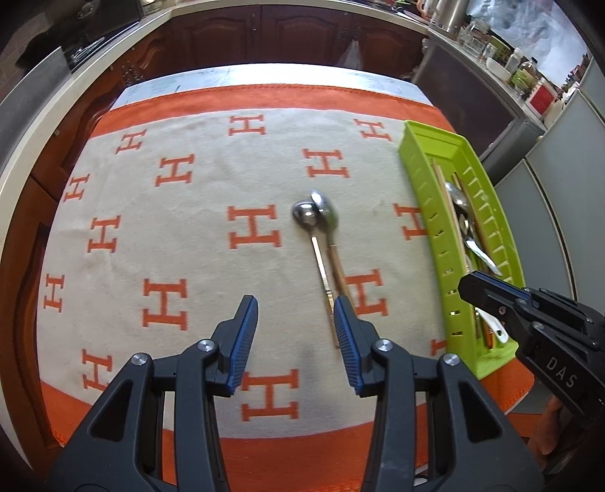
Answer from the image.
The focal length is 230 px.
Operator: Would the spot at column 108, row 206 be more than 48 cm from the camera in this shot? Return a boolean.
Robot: false
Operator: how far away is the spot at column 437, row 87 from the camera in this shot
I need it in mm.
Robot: It's 690 mm away.
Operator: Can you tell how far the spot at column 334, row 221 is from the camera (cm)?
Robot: 21.7 cm or so.
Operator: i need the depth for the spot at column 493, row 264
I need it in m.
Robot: I'd say 0.175 m.
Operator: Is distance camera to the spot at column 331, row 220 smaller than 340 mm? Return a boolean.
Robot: true
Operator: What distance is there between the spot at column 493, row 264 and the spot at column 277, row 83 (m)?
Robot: I'd say 0.402 m.
